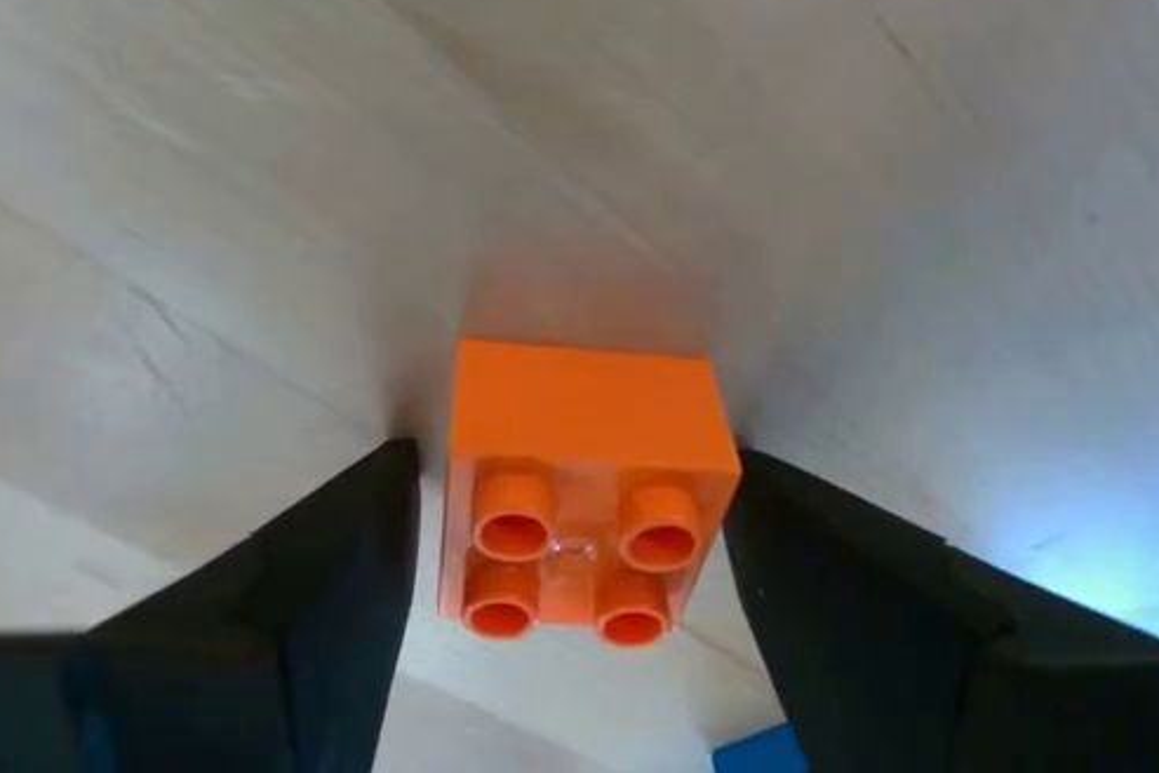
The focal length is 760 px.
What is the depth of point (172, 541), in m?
0.125
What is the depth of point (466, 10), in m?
0.076
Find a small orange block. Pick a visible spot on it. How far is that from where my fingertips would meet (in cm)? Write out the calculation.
Where the fingertips would meet: pixel (582, 475), depth ~ 10.9 cm
Small orange block: pixel (593, 454), depth ~ 8.5 cm
Ahead = object depth - fingertip depth = 8.5 - 10.9 = -2.4 cm
Right of the fingertips ~ -0.1 cm
Down from the fingertips ~ -0.6 cm
Straight-line distance = sqrt(ahead**2 + right**2 + down**2) = sqrt((-2.4)**2 + (-0.1)**2 + (-0.6)**2) = 2.5 cm
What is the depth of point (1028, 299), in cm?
9.5
